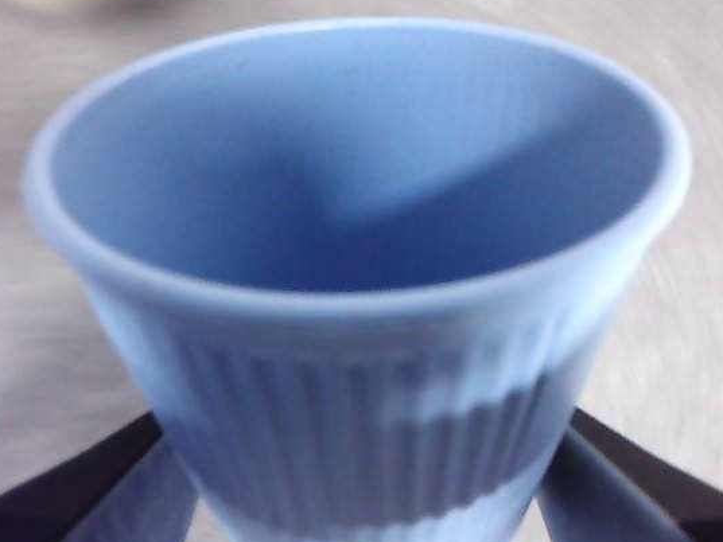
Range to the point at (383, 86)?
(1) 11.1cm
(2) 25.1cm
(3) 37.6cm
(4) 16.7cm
1
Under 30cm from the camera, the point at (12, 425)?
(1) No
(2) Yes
2
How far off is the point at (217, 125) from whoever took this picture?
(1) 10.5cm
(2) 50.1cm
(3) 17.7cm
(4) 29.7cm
1
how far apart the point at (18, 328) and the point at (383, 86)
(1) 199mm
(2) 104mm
2
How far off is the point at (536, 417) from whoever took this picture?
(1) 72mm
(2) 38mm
1
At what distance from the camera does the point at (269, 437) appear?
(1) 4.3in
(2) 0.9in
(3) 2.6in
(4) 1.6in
3
